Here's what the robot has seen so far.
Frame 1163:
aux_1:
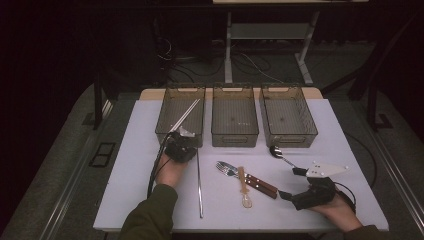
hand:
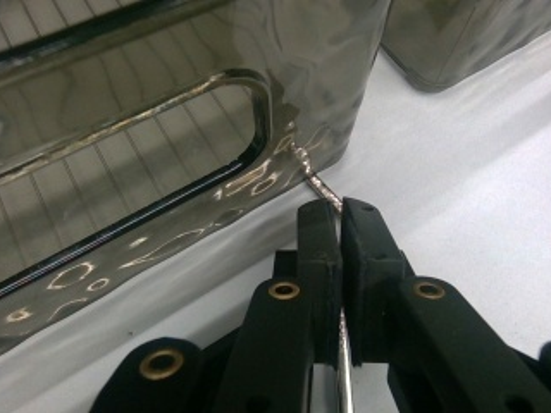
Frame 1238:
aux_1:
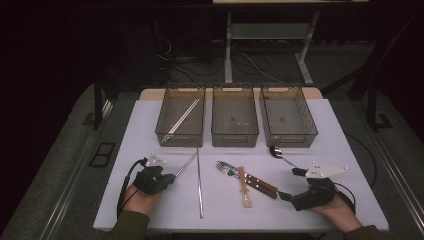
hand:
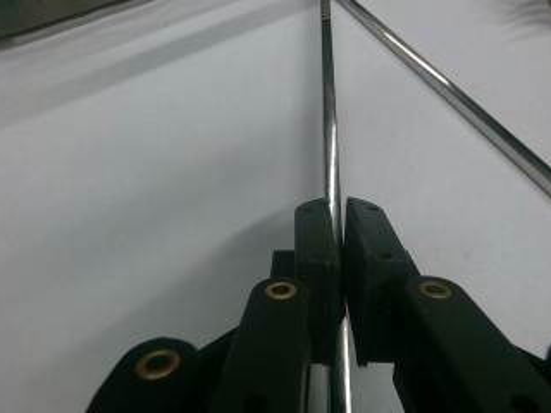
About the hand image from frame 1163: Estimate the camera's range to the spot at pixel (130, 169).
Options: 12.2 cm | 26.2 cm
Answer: 12.2 cm
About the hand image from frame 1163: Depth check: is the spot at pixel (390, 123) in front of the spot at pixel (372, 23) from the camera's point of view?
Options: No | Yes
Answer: No
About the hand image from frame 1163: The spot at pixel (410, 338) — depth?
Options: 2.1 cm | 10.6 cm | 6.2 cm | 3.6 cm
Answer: 6.2 cm
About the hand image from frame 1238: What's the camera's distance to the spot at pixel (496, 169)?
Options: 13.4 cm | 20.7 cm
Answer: 13.4 cm
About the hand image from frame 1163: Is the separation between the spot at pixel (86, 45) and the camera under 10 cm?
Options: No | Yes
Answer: Yes
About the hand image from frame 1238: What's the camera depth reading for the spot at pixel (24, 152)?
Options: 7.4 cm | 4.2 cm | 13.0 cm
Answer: 13.0 cm
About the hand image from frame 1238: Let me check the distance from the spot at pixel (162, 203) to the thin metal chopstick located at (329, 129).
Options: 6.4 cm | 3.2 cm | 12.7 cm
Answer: 6.4 cm
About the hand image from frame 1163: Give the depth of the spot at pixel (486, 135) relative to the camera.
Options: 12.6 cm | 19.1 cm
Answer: 12.6 cm
